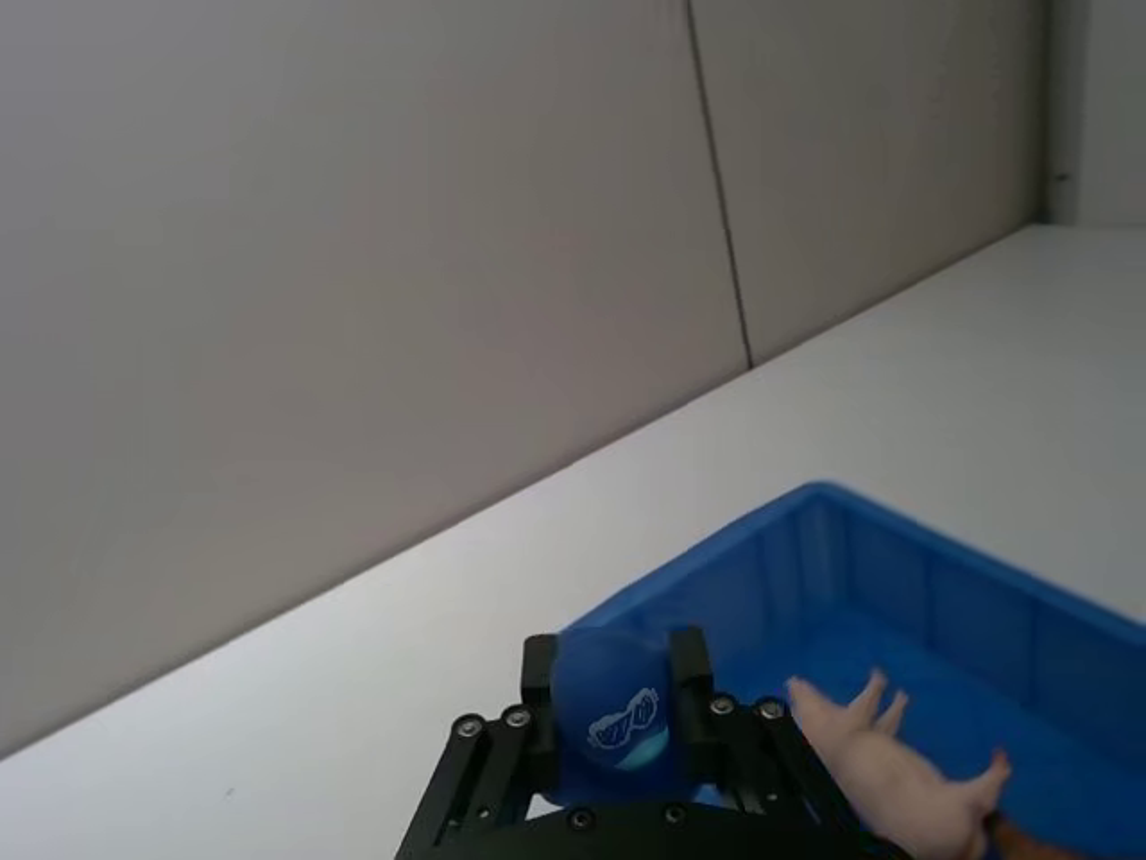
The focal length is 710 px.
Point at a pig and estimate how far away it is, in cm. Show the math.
Pixel: (928, 814)
Edges: (790, 695), (982, 821)
Apparent size = √((982 − 790)² + (821 − 695)²) = 230 px
Real size ≈ 8.0 cm
Depth = focal length × real size / apparent size = 710 × 8.0 / 230 = 24.7 cm
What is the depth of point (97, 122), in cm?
37.5
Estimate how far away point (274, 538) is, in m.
0.48
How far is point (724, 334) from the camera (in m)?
0.63
